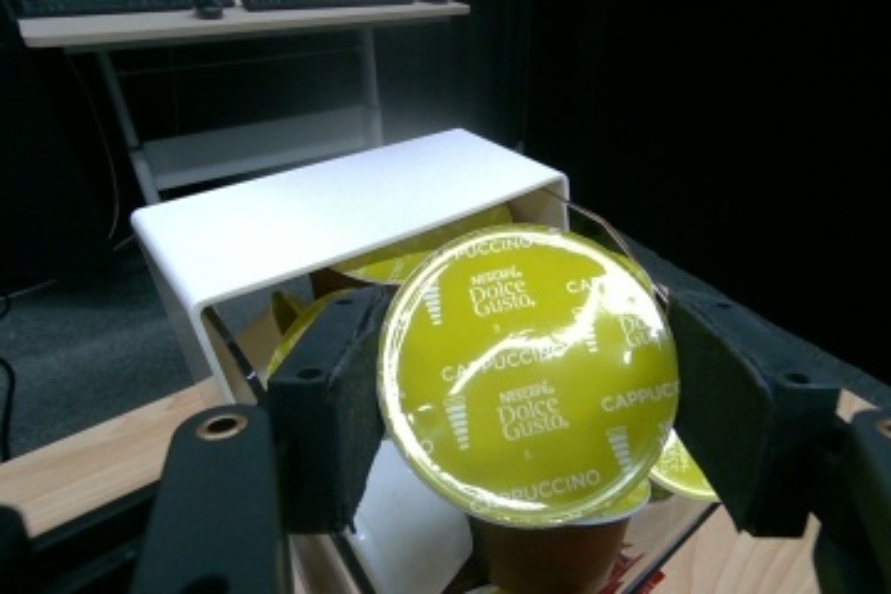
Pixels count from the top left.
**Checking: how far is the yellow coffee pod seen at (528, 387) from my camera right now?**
78 mm.

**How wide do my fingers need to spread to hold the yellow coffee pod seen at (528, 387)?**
45 mm.

